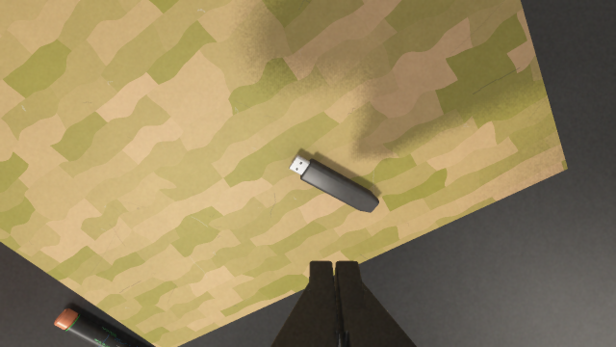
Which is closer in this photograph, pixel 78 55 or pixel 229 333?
pixel 78 55

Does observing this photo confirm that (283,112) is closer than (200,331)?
Yes

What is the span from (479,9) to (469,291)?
16.1cm

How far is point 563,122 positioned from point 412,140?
0.068 meters

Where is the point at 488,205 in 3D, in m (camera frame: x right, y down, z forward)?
(0.095, 0.017, 0.159)

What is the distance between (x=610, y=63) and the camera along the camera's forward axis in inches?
4.92

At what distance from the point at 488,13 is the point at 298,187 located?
0.106m

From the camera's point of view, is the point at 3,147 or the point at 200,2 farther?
the point at 3,147

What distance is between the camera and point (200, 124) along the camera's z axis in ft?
0.447

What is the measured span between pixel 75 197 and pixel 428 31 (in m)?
0.183

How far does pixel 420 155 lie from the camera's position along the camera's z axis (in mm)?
143

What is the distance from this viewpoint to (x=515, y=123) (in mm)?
135

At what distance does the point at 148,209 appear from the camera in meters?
0.159

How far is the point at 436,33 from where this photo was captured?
118mm

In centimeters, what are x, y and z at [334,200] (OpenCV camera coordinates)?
(1.4, 1.4, 15.5)

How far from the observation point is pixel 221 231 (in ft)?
0.544

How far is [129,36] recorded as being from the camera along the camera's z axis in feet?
0.390

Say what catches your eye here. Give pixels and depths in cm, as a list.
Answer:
- plug (334, 184): 14.3 cm
- pen (89, 331): 20.0 cm
